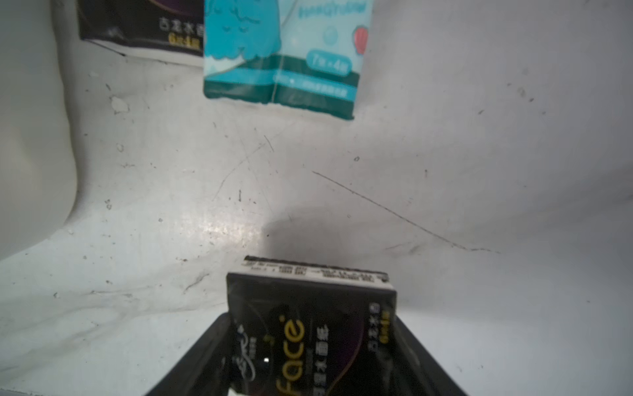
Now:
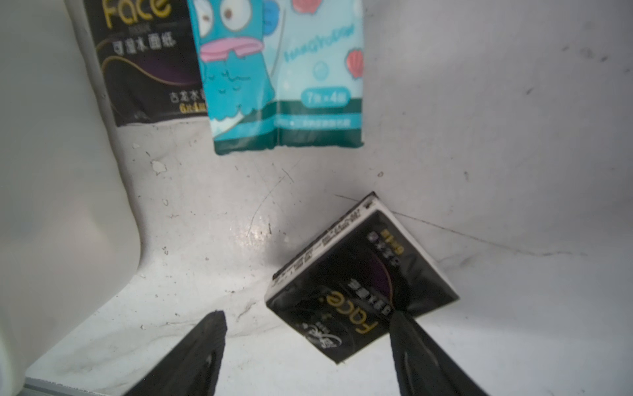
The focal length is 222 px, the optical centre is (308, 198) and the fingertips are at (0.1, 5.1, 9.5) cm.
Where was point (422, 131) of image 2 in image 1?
[398, 126]
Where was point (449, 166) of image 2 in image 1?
[414, 162]
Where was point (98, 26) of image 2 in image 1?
out of view
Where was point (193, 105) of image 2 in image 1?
[185, 38]
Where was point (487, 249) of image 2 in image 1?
[432, 240]
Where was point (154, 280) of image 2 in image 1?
[85, 238]
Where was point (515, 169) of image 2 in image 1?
[462, 174]
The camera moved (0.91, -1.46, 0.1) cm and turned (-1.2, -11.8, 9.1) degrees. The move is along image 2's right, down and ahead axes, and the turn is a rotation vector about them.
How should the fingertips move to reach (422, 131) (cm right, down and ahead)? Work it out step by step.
Same point in image 1: (398, 126)
Lens distortion: small
Corrected for the turn = (398, 126) rotated by (1.2, 11.8, -9.1) degrees = (443, 94)
Disparity in y = 94 − 131 = -37 px
Pixels from centre = 94 − 198 = -104 px
Depth = (focal length × move down − pixels from centre × move ahead) ÷ disparity = (222 × (-1.46) − (-104) × 0.1) ÷ (-37) = (-324.12 − (-10.4)) ÷ (-37) = -313.72 ÷ (-37) = 8.5 cm
Right of the camera ≈ 4.4 cm
Down from the camera ≈ -2.4 cm
From the fingertips = (right, down, depth) − fingertips = (4.4, -2.4, 8.5) − (0.1, 5.1, 9.5) = (4.3, -7.5, -1.0) cm
Between the fingers? no
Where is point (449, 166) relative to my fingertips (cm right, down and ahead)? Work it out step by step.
Same point in image 1: (414, 162)
Lens distortion: small
Corrected for the turn = (414, 162) rotated by (1.2, 11.8, -9.1) degrees = (469, 130)
Disparity in y = 130 − 166 = -36 px
Pixels from centre = 130 − 198 = -68 px
Depth = (focal length × move down − pixels from centre × move ahead) ÷ disparity = (222 × (-1.46) − (-68) × 0.1) ÷ (-36) = (-324.12 − (-6.8)) ÷ (-36) = -317.32 ÷ (-36) = 8.8 cm
Right of the camera = (x − centre x) × depth ÷ focal length = (449 − 308) × 8.8 ÷ 222 = 5.6 cm
Down from the camera = (y − centre y) × depth ÷ focal length = (166 − 198) × 8.8 ÷ 222 = -1.3 cm
From the fingertips = (right, down, depth) − fingertips = (5.6, -1.3, 8.8) − (0.1, 5.1, 9.5) = (5.5, -6.4, -0.7) cm
Between the fingers? no
